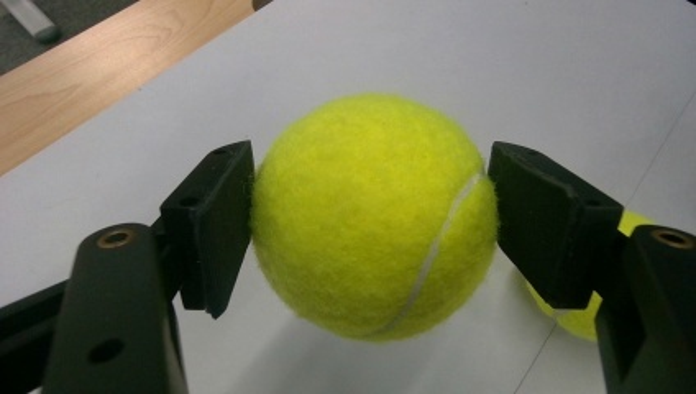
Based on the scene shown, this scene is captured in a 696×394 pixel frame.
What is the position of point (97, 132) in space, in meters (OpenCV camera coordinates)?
(-0.164, -0.043, 0.232)

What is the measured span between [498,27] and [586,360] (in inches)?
9.94

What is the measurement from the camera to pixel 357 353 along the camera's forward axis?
186 millimetres

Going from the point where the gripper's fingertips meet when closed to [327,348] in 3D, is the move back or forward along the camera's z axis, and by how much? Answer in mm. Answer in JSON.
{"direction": "forward", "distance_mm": 78}

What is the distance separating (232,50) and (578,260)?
0.27 meters

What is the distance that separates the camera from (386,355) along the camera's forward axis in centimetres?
18.7

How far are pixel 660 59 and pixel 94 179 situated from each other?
0.43 m

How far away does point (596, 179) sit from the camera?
24.0 centimetres

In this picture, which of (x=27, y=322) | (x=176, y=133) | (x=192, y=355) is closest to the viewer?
(x=27, y=322)

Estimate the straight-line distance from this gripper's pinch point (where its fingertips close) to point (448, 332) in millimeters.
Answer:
127

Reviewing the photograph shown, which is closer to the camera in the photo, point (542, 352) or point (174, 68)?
point (542, 352)

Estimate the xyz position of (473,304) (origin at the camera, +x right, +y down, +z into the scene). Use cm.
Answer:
(7.1, 6.1, 20.0)

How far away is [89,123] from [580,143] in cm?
33.7

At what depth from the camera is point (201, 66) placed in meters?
0.26

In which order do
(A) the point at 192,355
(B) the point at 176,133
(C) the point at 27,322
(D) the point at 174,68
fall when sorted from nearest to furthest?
(C) the point at 27,322
(A) the point at 192,355
(B) the point at 176,133
(D) the point at 174,68

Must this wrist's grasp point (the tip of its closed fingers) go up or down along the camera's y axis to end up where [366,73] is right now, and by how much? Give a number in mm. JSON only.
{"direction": "up", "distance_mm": 87}

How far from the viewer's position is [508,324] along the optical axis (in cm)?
19.7

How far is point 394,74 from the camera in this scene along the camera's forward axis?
26.5 cm

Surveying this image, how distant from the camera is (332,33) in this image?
27.9 centimetres

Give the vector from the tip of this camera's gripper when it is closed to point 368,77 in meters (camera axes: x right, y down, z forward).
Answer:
(0.010, -0.083, 0.154)

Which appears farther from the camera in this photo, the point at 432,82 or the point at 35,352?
the point at 432,82

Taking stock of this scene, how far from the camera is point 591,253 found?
0.240 feet

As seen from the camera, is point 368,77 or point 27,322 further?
point 368,77

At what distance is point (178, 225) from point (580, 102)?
11.71 inches

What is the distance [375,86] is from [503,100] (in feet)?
0.31

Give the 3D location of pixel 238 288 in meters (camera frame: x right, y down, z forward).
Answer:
(-0.060, 0.050, 0.196)

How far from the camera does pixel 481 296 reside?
20.3cm
